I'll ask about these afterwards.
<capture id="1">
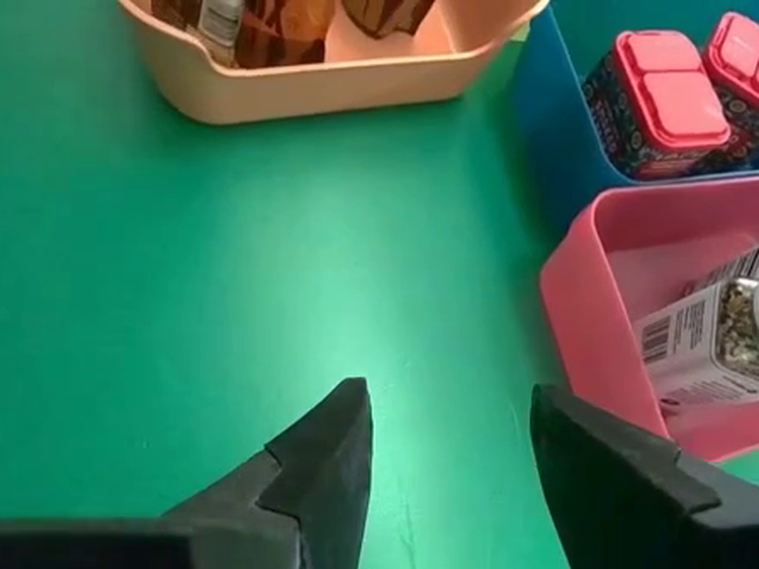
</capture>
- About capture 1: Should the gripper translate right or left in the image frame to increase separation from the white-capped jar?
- Left.
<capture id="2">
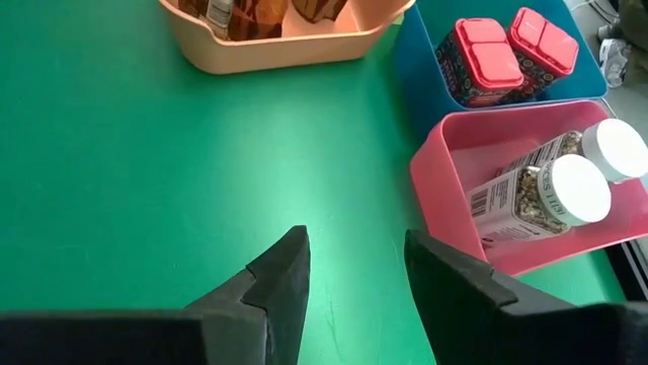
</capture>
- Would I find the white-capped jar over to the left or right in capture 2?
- Right.
